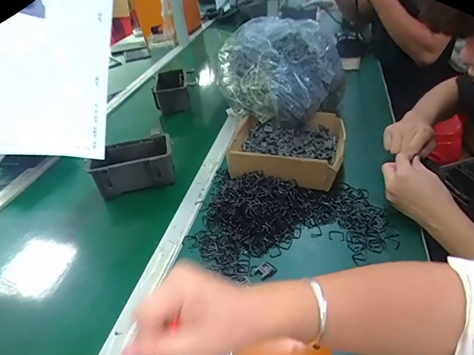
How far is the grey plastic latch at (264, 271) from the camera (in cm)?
53.0
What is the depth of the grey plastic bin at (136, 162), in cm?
74.1
